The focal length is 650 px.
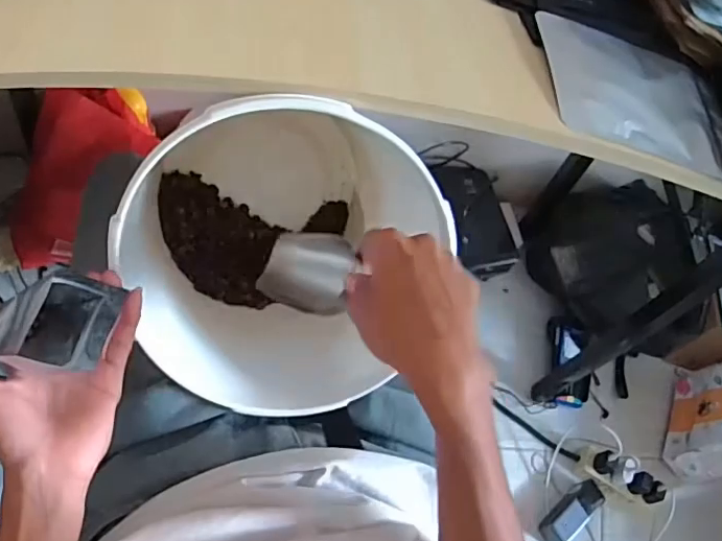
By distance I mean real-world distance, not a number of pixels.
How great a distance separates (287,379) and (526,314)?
33.04 inches

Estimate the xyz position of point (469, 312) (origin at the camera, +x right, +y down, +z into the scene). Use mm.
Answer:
(65, 23, 378)

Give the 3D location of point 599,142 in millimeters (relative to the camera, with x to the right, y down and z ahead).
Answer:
(183, -99, 454)

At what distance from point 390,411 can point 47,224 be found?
75.9 cm

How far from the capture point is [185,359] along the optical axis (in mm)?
488

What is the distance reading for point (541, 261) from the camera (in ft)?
4.178

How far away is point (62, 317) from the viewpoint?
43.8 centimetres

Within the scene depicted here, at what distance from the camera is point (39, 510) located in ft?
1.039

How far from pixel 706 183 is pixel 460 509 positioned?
0.340 meters

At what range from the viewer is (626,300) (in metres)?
1.180

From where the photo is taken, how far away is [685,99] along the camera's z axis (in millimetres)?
502

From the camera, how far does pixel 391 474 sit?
45.1 cm

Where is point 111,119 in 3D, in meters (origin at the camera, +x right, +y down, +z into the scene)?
(-0.372, -0.246, 0.935)

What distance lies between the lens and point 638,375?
1.294m

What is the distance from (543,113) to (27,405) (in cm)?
40.0

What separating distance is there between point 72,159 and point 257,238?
474 mm

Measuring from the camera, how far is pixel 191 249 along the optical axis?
0.604 m
